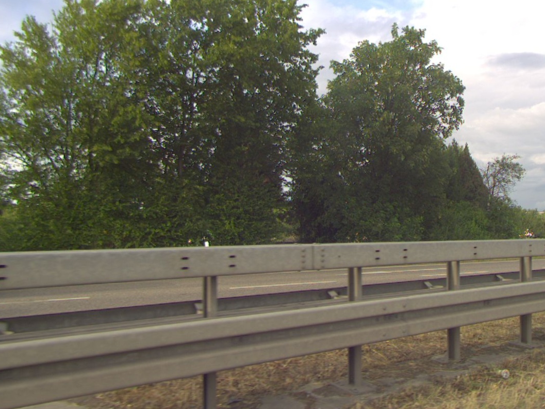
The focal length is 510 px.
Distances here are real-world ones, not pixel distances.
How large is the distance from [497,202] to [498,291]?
23.9 m

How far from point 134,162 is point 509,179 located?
1970 cm

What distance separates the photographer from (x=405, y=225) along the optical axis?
23.8m

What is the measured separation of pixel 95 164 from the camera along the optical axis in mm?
17285

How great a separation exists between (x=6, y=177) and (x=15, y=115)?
1913 millimetres

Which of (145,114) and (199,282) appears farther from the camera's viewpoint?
(145,114)

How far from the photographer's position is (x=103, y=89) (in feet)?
53.4

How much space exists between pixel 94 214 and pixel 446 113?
54.4 ft

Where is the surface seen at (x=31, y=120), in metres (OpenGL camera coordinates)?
(-7.21, 2.42, -15.93)

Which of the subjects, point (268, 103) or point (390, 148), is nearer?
point (268, 103)

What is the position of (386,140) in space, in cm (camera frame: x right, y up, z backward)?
(500, 268, -2182)

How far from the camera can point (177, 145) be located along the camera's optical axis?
18812 mm

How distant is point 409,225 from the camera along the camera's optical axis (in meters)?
23.8

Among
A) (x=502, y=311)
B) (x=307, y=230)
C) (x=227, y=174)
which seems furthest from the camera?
(x=307, y=230)

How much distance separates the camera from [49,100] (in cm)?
1648

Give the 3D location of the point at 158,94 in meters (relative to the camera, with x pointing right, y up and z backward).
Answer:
(-3.64, 3.39, -16.73)

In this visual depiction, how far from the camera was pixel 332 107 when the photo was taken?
2190cm

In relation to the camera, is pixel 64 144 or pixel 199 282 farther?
pixel 64 144

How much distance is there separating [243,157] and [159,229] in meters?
5.96

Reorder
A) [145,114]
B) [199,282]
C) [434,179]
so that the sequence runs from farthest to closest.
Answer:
[434,179] > [145,114] > [199,282]

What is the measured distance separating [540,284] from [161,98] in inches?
538

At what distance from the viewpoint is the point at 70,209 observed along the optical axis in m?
16.9

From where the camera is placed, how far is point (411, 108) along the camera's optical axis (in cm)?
2139
